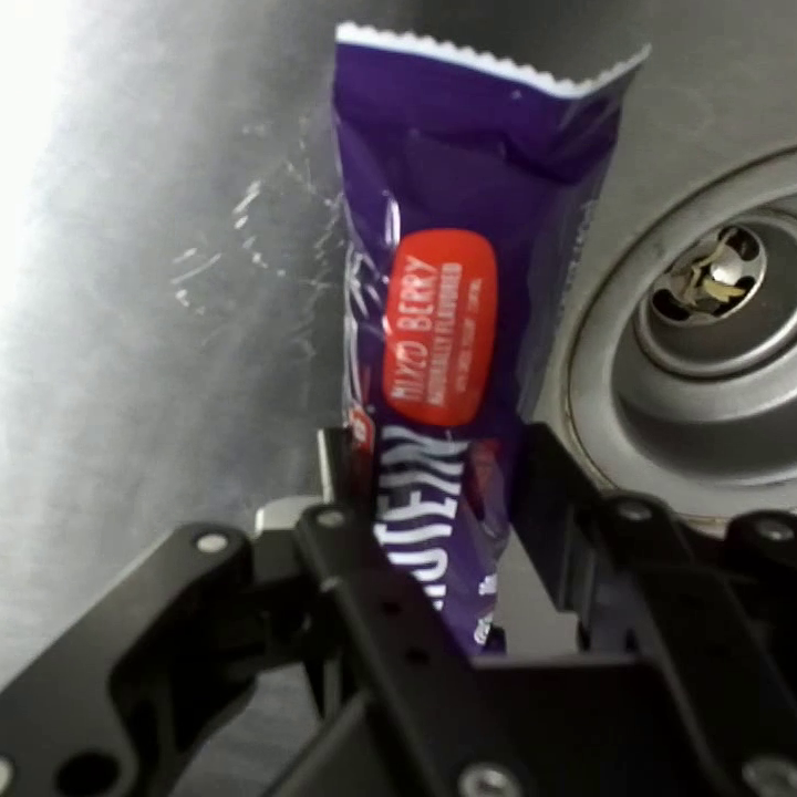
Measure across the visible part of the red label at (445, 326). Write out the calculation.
True size ≈ 1.8 cm
Edge pixels: (386, 321), (494, 331)
Size in the image = √((494 - 386)² + (331 - 321)²) = 108 px
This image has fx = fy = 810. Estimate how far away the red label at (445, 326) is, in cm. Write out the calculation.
Distance = focal length × true size / size in the image = 810 × 1.8 / 108 = 13.5 cm
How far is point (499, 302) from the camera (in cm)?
13.4
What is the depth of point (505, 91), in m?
0.12
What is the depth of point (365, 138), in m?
0.12
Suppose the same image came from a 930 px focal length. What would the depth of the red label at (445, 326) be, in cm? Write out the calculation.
Distance = focal length × true size / size in the image = 930 × 1.8 / 108 = 15.5 cm
